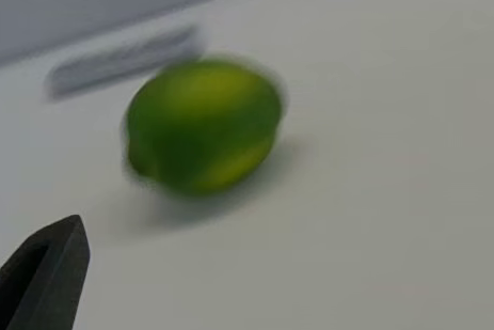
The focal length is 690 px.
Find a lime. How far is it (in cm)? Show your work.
Location: (204, 112)
Opposite edges: (128, 107), (273, 144)
Size in pixels = √((273 - 128)² + (144 - 107)²) = 150 px
True size ≈ 7.5 cm
Distance = focal length × true size / size in pixels = 690 × 7.5 / 150 = 34.5 cm
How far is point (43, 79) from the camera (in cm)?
59.0
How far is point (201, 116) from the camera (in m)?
0.333
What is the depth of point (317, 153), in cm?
37.4
